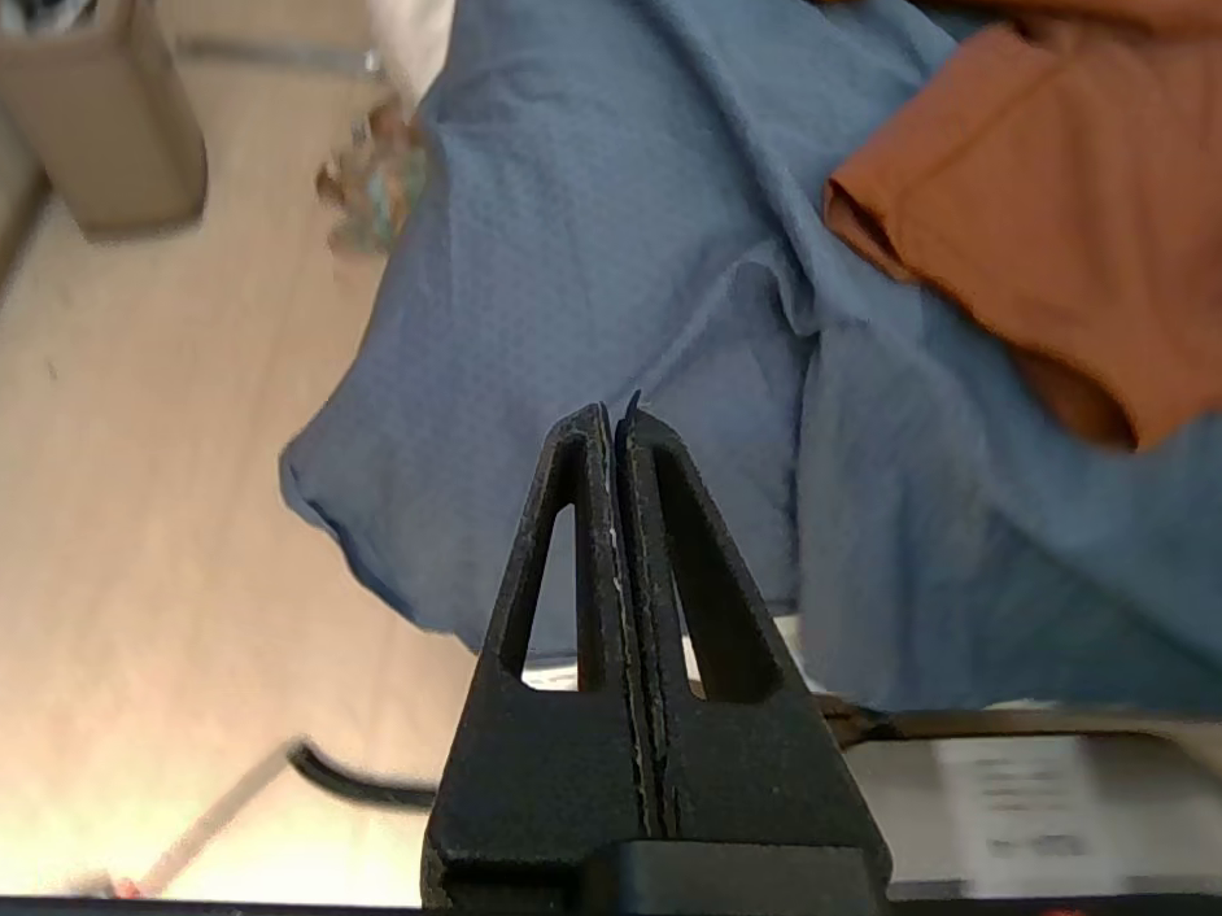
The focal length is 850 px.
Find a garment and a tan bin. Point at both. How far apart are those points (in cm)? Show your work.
Garment: pixel (1109, 182), depth ~ 34.1 cm
Tan bin: pixel (88, 84), depth ~ 92.5 cm
Difference in the image plane ~ 78.3 cm
Depth difference = 92.5 - 34.1 = 58.4 cm
Total distance = sqrt(difference in the image plane**2 + depth difference**2) = sqrt(78.3**2 + 58.4**2) = 97.7 cm
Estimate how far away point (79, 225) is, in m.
1.088
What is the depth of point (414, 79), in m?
1.051
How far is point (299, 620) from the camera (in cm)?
87.5
